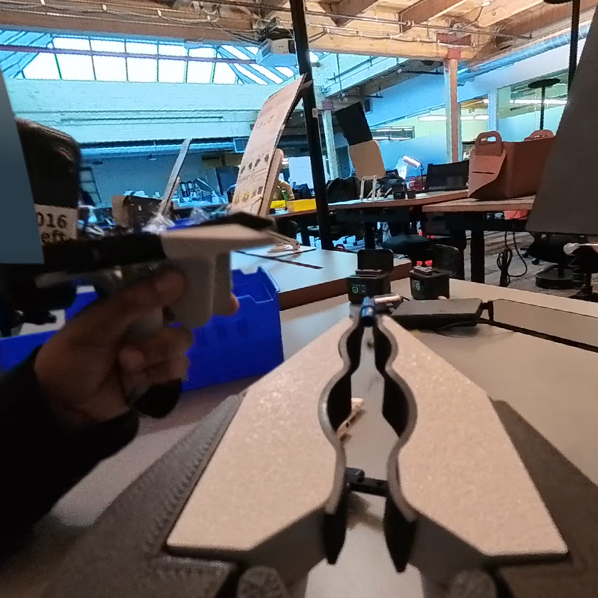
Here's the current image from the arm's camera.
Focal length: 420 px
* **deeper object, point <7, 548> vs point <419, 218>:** Point <419, 218>.
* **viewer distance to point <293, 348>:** 60.3 cm.
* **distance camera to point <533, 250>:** 211.5 cm.
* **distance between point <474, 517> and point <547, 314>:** 61.1 cm.
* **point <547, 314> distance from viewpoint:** 56.6 cm.
